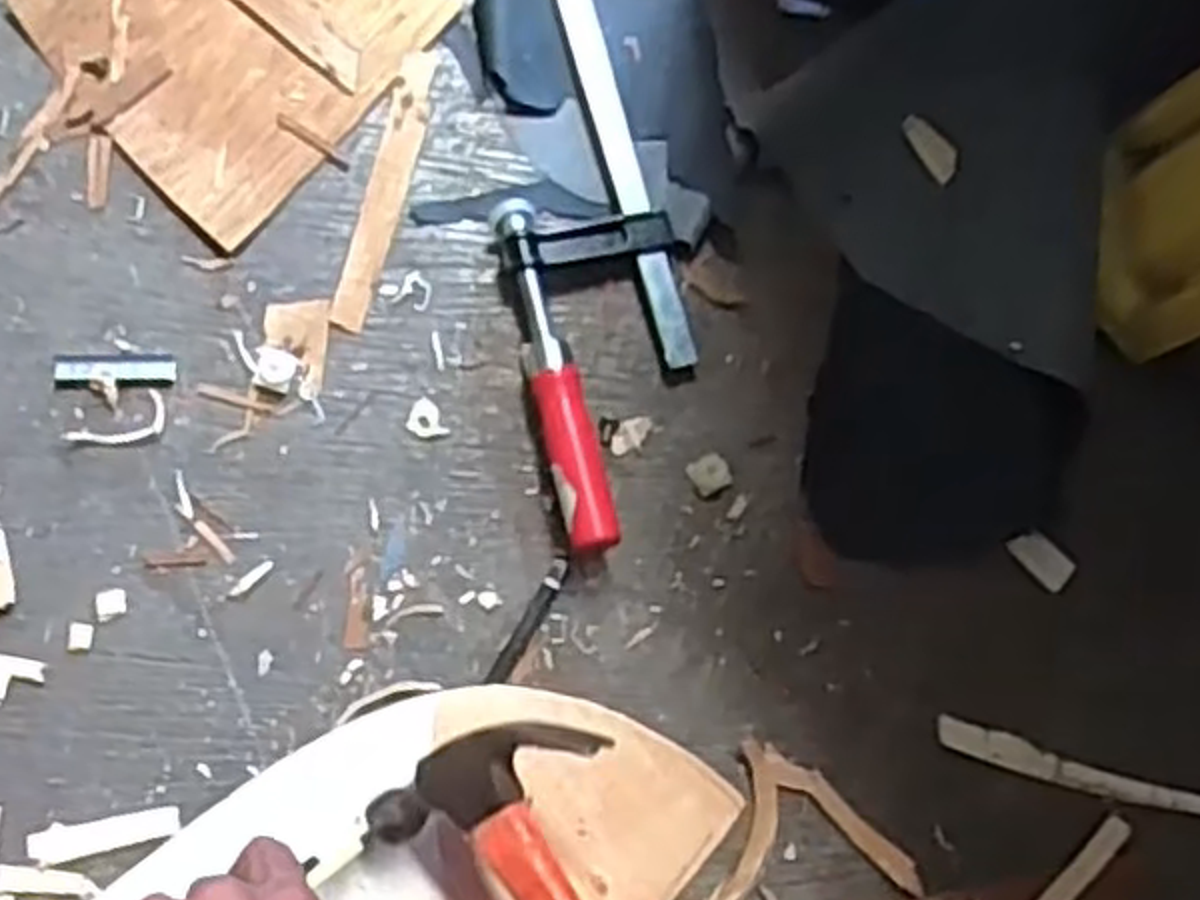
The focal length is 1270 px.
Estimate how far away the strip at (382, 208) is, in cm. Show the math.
Endpoints: (428, 50), (344, 333)
Physical size ≈ 13.2 cm
Apparent size = √((428 − 344)² + (333 − 50)²) = 295 px
Distance = focal length × physical size / apparent size = 1270 × 13.2 / 295 = 56.8 cm
